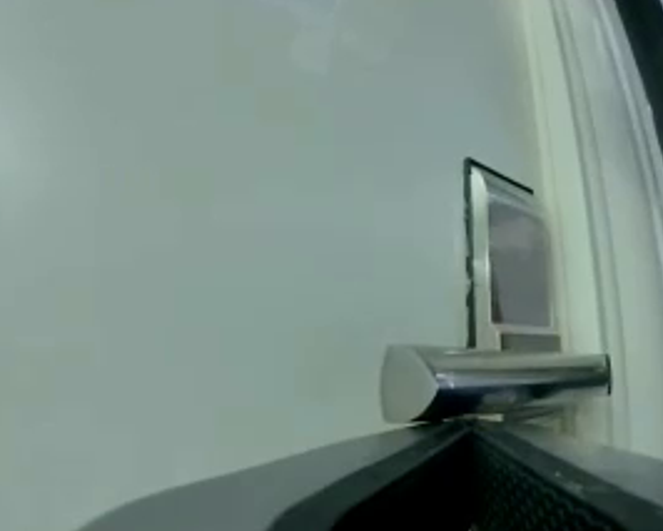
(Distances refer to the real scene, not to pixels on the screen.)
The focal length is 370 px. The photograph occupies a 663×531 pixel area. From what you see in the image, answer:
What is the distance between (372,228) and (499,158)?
122 mm

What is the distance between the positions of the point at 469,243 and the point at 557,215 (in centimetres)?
9.5

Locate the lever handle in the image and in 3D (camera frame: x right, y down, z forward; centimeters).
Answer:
(492,377), at (4.6, 3.4, 10.2)

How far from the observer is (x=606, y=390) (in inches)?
5.20

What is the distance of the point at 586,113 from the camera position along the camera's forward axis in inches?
9.79

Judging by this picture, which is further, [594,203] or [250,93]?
[594,203]

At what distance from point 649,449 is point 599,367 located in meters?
0.148

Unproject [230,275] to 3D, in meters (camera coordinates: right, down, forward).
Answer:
(-0.038, 0.004, 0.146)

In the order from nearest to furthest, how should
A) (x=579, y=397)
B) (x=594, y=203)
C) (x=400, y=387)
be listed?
(x=400, y=387) < (x=579, y=397) < (x=594, y=203)

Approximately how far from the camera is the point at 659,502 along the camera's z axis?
4.7 cm

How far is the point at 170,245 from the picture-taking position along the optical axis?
0.138m

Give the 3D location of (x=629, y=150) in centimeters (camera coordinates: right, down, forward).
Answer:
(25.5, -10.3, 25.1)

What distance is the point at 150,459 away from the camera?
0.121 m

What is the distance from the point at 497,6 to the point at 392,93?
0.201 metres

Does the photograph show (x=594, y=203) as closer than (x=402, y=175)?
No

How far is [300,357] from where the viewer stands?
0.151m

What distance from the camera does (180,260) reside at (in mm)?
139

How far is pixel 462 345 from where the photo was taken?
187 mm
